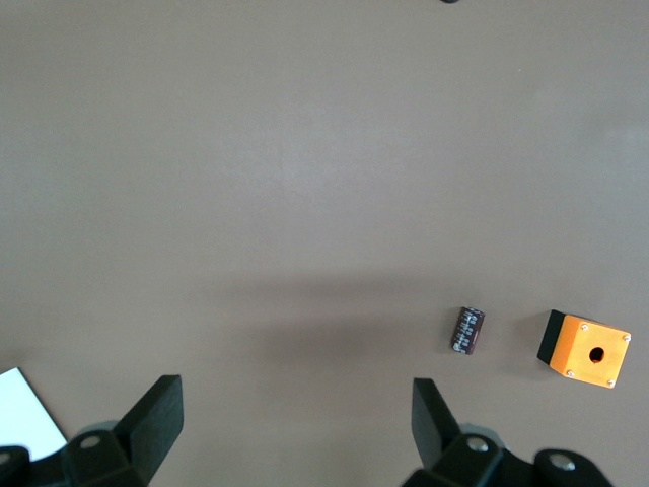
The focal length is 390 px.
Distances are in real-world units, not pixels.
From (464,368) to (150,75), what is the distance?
601mm

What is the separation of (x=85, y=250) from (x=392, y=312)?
0.440 metres

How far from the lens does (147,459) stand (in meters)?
0.122

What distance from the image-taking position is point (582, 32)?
53.0 centimetres

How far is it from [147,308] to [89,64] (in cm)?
33.9

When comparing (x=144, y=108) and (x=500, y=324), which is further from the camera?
(x=500, y=324)

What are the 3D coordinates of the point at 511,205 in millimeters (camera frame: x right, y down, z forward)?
(260, -56, 550)

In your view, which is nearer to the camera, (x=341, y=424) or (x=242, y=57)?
(x=242, y=57)

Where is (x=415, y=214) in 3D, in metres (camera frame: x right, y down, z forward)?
(0.123, -0.043, 0.548)

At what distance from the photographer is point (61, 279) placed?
0.546 m

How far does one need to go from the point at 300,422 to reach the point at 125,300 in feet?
1.007

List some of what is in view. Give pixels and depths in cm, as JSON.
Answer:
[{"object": "box", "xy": [588, 350], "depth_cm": 51.2}]

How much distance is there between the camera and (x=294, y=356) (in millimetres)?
564

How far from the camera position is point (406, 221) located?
0.549 metres

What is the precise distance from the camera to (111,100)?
1.721ft

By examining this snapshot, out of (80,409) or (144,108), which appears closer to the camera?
(144,108)

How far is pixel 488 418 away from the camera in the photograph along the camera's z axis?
1.903 feet

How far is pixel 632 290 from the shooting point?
1.857ft
